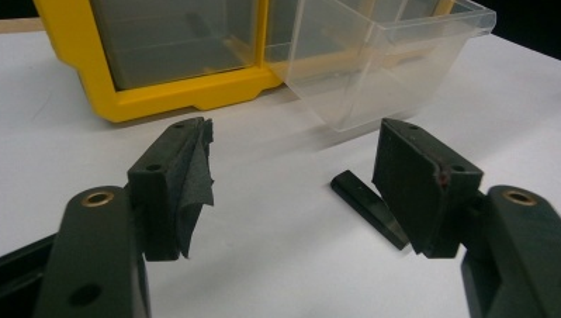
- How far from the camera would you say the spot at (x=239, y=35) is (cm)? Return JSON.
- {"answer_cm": 24.5}
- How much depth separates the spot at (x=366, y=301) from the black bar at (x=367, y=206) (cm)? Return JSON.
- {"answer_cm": 3.6}
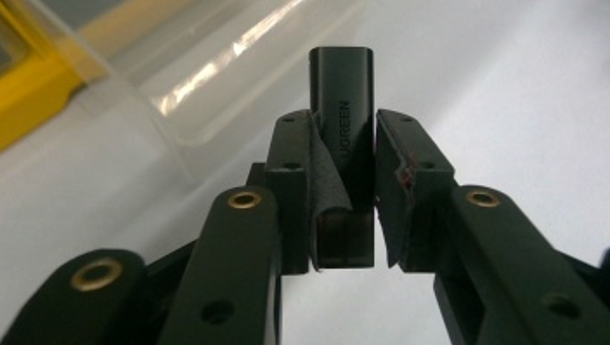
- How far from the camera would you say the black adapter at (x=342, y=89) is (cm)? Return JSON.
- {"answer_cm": 10.4}
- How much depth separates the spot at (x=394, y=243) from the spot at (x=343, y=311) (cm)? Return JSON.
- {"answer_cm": 8.5}
